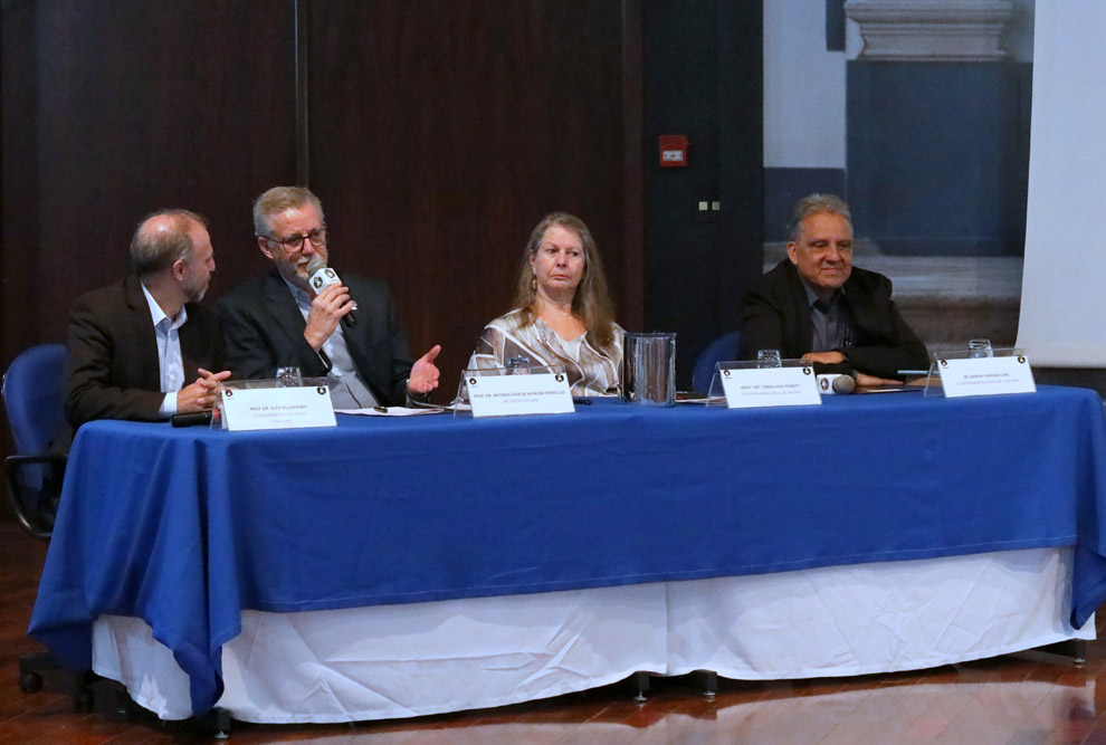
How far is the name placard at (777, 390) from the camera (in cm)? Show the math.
Edges: (723, 389), (817, 386)
Real span ≈ 21.6 cm
Span in the image = √((817 - 723)² + (389 - 386)²) = 94 px
Focal length ≈ 2780 px
Depth = focal length · real span / span in the image = 2780 · 21.6 / 94 = 638.8 cm
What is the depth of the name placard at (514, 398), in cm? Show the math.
Edges: (468, 396), (570, 391)
Real span ≈ 22.3 cm
Span in the image = √((570 - 468)² + (396 - 391)²) = 102 px
Depth = focal length · real span / span in the image = 2780 · 22.3 / 102 = 607.8 cm
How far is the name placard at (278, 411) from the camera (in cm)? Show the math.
Edges: (220, 410), (333, 408)
Real span ≈ 22.8 cm
Span in the image = √((333 - 220)² + (410 - 408)²) = 113 px
Depth = focal length · real span / span in the image = 2780 · 22.8 / 113 = 560.9 cm
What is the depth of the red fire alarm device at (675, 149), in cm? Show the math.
Edges: (673, 134), (673, 167)
Real span ≈ 12.9 cm
Span in the image = 167 - 134 = 33 px
Depth = focal length · real span / span in the image = 2780 · 12.9 / 33 = 1086.7 cm
